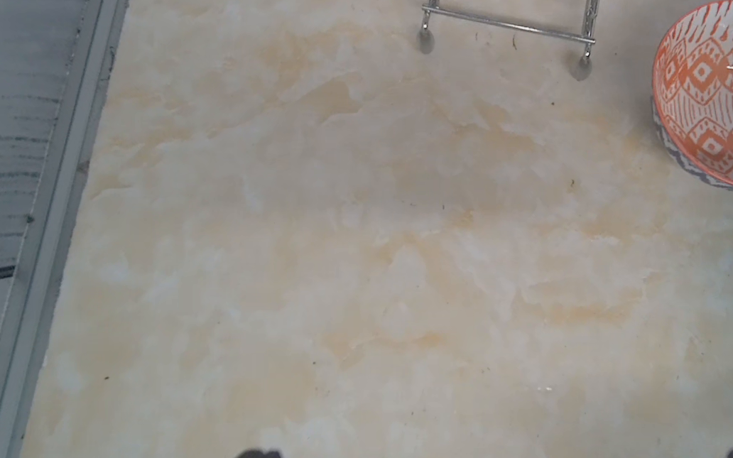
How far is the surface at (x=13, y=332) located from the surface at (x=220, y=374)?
16.3 centimetres
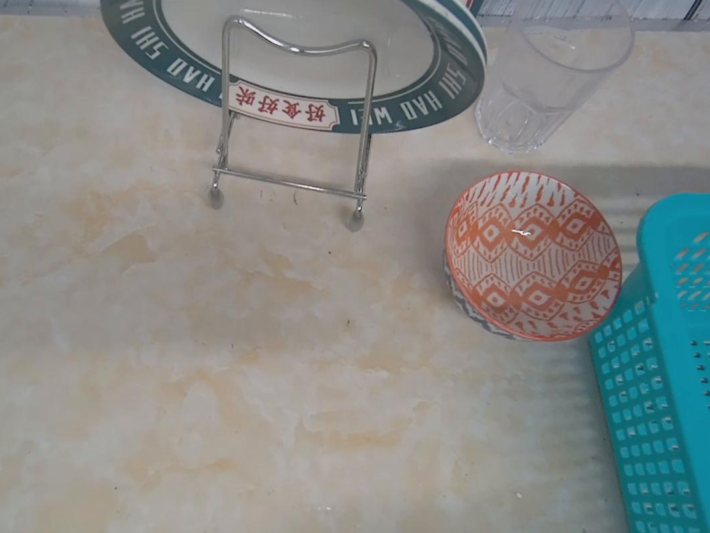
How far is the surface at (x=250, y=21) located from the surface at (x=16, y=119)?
24.8 centimetres
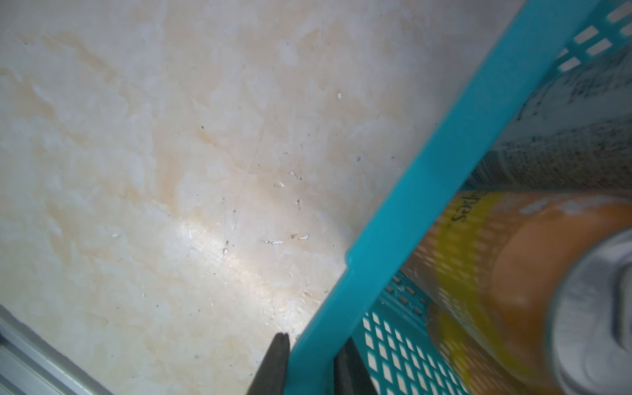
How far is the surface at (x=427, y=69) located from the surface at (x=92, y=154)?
26.3 centimetres
